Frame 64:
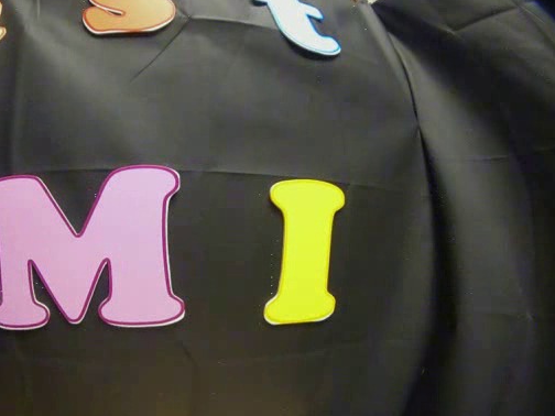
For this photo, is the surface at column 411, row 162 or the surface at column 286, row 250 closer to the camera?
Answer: The surface at column 286, row 250.
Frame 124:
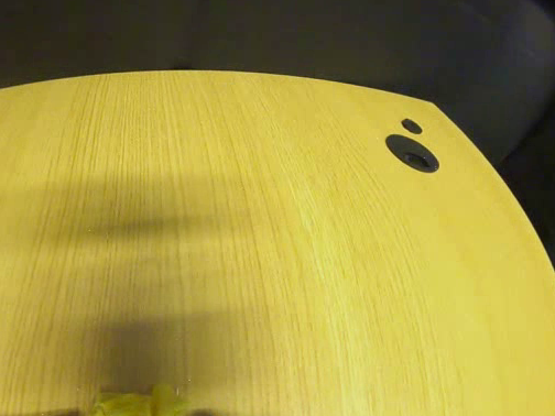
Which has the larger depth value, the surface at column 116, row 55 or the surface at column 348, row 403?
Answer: The surface at column 116, row 55.
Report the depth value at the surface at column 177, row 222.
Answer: 227 mm.
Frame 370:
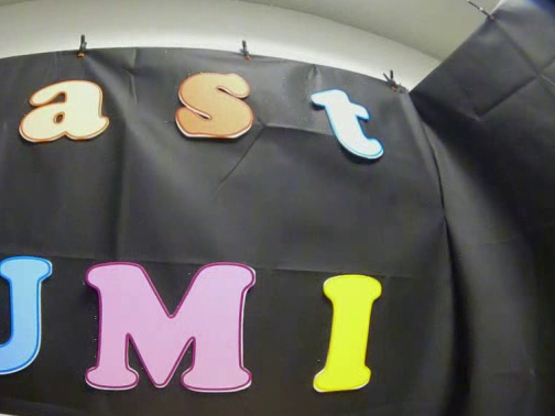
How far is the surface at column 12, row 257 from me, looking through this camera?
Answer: 605 mm.
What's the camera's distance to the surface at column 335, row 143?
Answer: 972 mm.
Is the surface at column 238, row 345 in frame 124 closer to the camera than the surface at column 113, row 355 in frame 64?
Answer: Yes.
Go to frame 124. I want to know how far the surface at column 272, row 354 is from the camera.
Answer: 181 mm.
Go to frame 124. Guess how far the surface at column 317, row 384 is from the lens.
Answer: 175 mm.
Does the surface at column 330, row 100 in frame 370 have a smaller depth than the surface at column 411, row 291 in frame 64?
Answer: No.
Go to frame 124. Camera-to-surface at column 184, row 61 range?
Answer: 396 mm.
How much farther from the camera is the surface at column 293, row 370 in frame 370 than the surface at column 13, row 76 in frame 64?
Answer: 225 mm.
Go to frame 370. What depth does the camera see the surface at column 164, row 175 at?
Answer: 790 mm.
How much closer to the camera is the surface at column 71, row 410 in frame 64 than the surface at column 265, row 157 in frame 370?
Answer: 373 mm.
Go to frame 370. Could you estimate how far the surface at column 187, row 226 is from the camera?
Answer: 762 mm.
